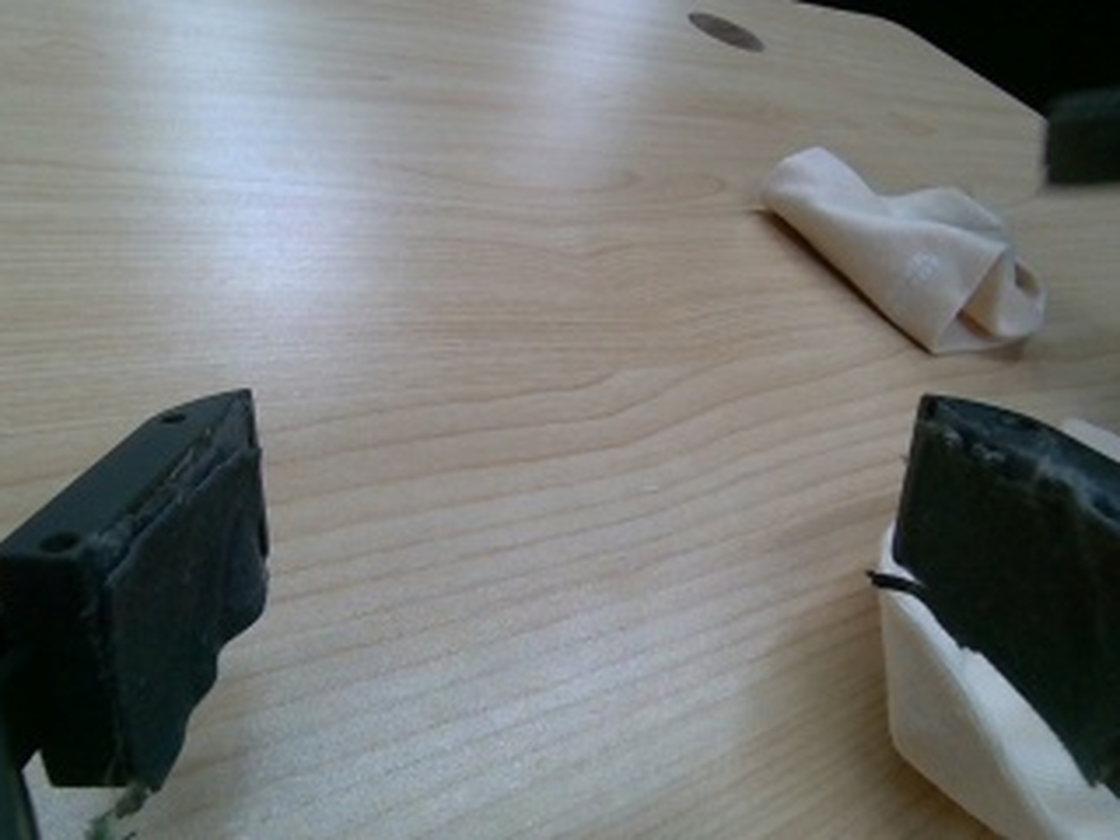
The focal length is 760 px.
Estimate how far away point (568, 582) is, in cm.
14.5
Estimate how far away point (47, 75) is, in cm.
21.0
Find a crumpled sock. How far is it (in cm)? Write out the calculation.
Location: (911, 260)
Edges: (808, 147), (1022, 339)
Span in the image = sqrt((1022 - 808)^2 + (339 - 147)^2) = 288 px
True span: about 10.0 cm
Depth = focal length * true span / span in the image = 760 * 10.0 / 288 = 26.4 cm
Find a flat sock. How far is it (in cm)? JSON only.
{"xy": [988, 750], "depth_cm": 10.2}
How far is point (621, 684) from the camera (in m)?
0.133
